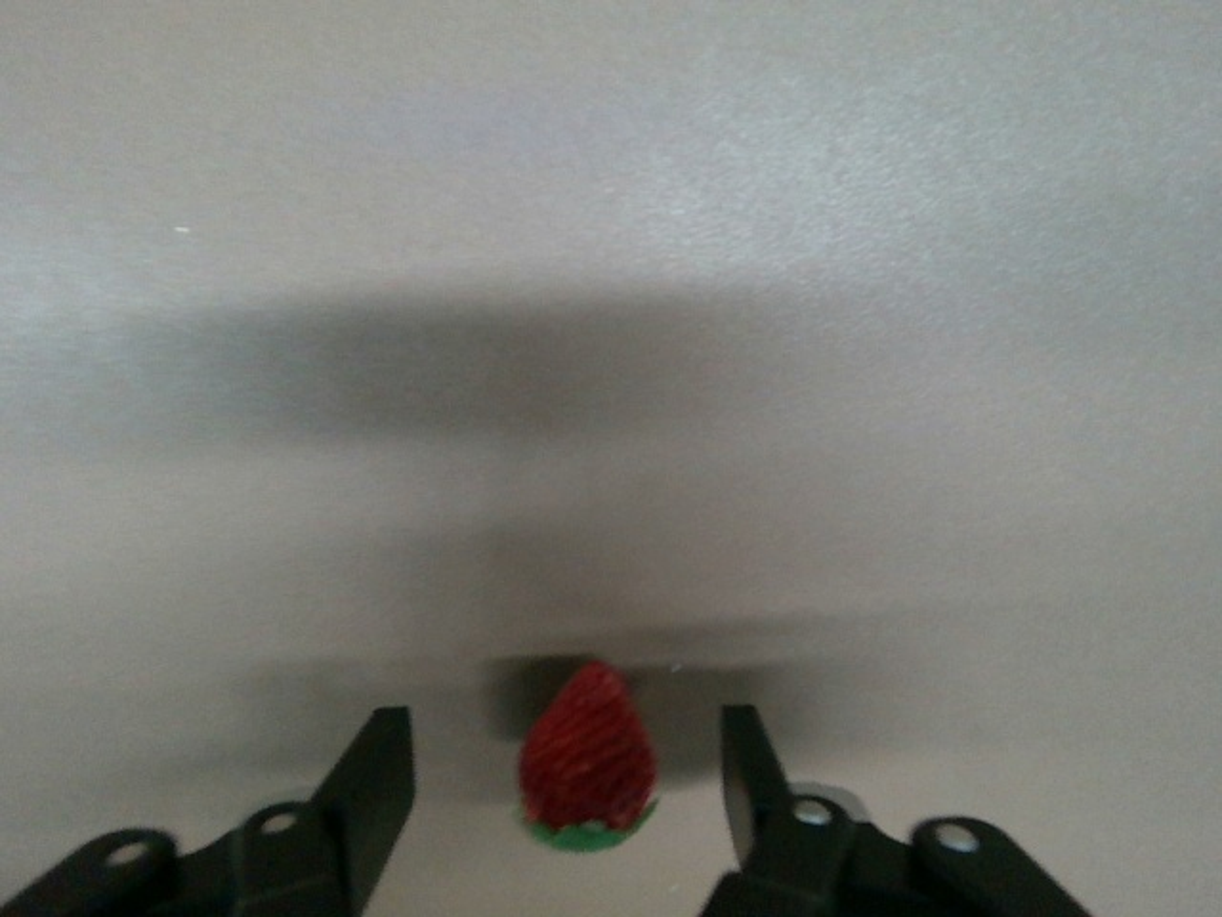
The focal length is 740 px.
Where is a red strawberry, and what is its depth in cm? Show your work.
Position in the image: (587, 765)
Endpoints: (554, 700), (614, 843)
Size in pixels = √((614 - 554)² + (843 - 700)²) = 155 px
Real size ≈ 3.0 cm
Depth = focal length · real size / size in pixels = 740 · 3.0 / 155 = 14.3 cm
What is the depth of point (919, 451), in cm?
15.1
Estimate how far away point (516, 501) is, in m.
0.16
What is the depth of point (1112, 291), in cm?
14.1
